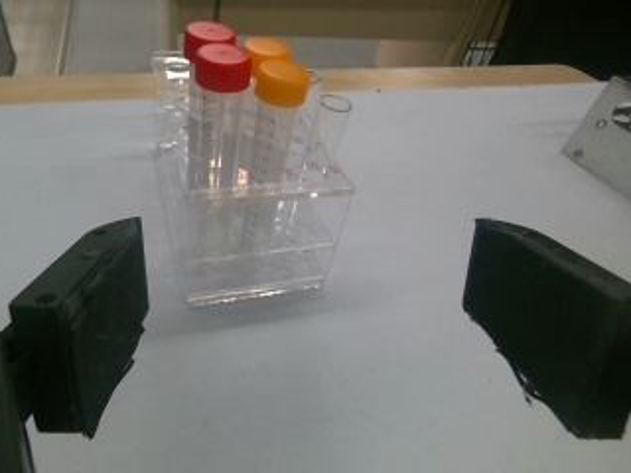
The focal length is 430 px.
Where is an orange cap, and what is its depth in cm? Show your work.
Pixel: (280, 89)
Edge pixels: (256, 78), (307, 88)
Size in pixels = sqrt((307 - 256)^2 + (88 - 78)^2) = 52 px
True size: about 2.0 cm
Depth = focal length * true size / size in pixels = 430 * 2.0 / 52 = 16.5 cm
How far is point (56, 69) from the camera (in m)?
1.877
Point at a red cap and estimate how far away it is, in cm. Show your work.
Pixel: (223, 62)
Edge pixels: (196, 67), (249, 67)
Size in pixels = 249 - 196 = 53 px
True size: about 2.0 cm
Depth = focal length * true size / size in pixels = 430 * 2.0 / 53 = 16.2 cm
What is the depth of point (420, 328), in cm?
23.4
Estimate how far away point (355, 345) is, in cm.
22.1
